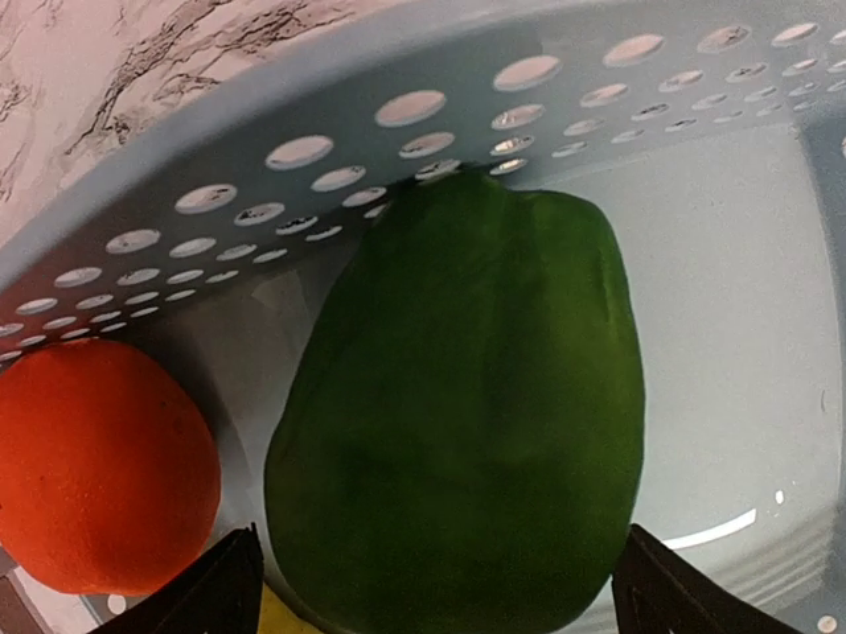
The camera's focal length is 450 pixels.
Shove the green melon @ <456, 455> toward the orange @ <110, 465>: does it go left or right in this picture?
left
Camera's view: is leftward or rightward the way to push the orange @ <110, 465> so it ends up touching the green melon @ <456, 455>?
rightward
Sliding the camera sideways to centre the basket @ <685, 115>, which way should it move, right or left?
right
